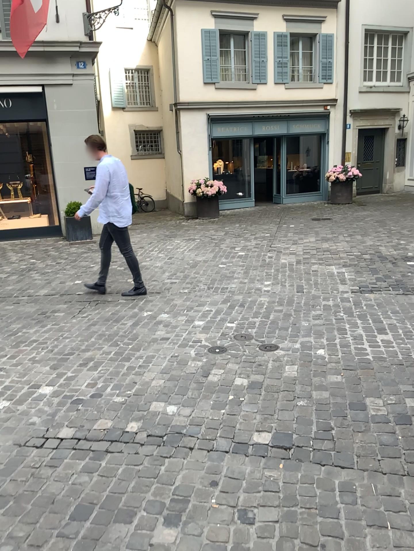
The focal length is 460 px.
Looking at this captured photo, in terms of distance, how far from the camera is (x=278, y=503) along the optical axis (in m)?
2.12

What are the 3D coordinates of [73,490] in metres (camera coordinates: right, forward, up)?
(-0.65, 2.26, -1.09)

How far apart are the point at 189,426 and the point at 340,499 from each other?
97cm

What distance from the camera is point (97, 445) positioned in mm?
2629

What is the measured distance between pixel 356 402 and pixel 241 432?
0.78m

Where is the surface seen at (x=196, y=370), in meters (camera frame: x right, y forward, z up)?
(-0.07, 3.44, -0.75)

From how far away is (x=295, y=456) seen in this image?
2.45 meters

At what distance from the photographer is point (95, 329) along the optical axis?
14.3ft

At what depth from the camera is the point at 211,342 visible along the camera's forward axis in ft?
12.9

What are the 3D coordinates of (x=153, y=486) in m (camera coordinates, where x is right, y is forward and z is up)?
(-0.26, 2.27, -1.07)

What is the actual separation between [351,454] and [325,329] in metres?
1.70

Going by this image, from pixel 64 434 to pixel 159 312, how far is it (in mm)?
2115

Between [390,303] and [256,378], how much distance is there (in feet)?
6.80

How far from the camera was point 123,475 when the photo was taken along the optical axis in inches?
93.0

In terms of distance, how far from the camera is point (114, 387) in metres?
3.26

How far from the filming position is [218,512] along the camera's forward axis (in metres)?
2.07

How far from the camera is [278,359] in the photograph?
3535mm
